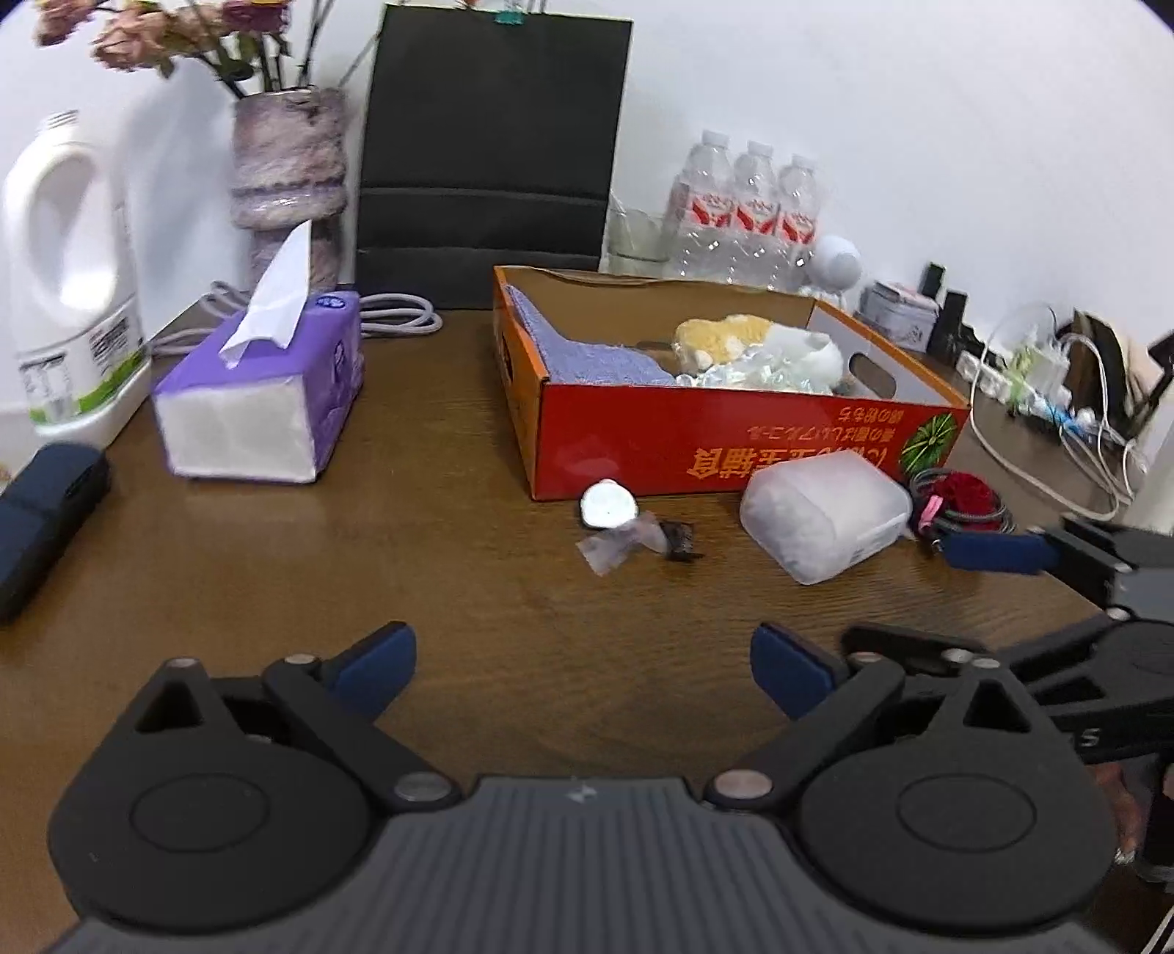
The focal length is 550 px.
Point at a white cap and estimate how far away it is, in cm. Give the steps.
Position in the image: (607, 505)
Edge pixels: (580, 518), (631, 493)
Span in pixels = sqrt((631 - 580)^2 + (518 - 493)^2) = 57 px
Physical span: about 3.0 cm
Depth = focal length * physical span / span in pixels = 550 * 3.0 / 57 = 28.9 cm
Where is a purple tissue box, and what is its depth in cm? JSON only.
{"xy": [257, 412], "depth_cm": 24.9}
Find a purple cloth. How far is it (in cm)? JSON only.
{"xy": [588, 360], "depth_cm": 36.3}
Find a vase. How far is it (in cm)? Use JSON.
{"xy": [290, 169], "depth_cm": 41.4}
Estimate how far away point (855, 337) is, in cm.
46.2
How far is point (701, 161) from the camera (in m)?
0.566
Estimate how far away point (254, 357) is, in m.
0.246
